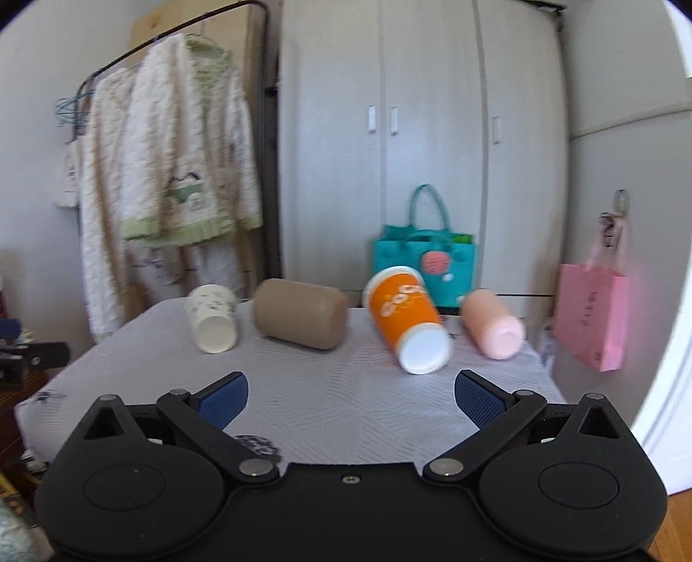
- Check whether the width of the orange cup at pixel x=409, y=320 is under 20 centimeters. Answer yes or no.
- Yes.
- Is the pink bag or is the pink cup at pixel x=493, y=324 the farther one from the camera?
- The pink bag.
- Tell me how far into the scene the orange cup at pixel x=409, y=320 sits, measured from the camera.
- Roughly 33.4 centimeters.
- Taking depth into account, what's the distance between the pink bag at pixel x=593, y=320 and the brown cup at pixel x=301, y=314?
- Roughly 81.5 centimeters.
